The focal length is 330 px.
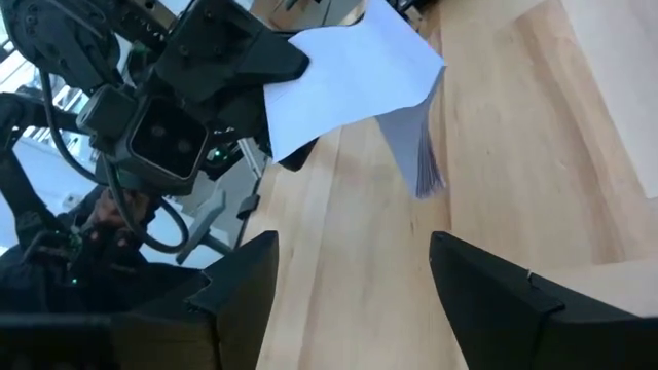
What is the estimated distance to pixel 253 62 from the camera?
0.519ft

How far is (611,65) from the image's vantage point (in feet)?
0.601

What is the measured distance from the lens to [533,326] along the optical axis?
6.2cm

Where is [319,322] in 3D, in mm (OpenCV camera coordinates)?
(-6, 109, 268)

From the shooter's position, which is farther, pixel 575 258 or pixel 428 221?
pixel 428 221

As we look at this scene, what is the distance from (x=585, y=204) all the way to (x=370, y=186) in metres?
0.169

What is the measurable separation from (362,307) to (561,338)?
0.195 meters

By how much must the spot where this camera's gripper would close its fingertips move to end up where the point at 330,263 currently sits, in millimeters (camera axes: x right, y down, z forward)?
(-8, 49, 186)

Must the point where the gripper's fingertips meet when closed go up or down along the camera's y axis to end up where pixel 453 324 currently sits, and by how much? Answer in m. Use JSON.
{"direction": "down", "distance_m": 0.019}

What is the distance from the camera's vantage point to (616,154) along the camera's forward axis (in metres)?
0.160

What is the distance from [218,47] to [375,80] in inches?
3.88

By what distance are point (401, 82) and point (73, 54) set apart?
22.8 cm

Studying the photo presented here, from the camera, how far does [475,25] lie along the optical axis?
0.299 m

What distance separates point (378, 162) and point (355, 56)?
0.610 feet

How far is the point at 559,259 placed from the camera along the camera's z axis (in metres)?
0.157

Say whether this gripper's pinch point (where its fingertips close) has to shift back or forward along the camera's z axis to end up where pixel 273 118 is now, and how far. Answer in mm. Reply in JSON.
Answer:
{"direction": "forward", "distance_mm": 33}

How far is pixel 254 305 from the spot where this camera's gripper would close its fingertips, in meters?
0.042

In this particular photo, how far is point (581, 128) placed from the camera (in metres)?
0.179

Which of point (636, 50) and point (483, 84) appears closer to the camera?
point (636, 50)

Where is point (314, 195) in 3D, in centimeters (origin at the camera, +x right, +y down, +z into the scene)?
(-1.5, 1.0, 38.1)

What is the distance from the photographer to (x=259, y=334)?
88mm

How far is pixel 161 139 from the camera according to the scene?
0.198m

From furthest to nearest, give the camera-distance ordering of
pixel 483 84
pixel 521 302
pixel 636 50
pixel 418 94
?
1. pixel 483 84
2. pixel 636 50
3. pixel 418 94
4. pixel 521 302

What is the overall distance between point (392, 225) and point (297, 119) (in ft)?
0.495

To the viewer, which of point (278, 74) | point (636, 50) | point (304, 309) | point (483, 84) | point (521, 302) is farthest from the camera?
point (304, 309)

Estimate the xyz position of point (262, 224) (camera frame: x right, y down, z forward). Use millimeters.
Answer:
(-88, 51, 458)

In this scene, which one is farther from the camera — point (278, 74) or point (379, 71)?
point (278, 74)
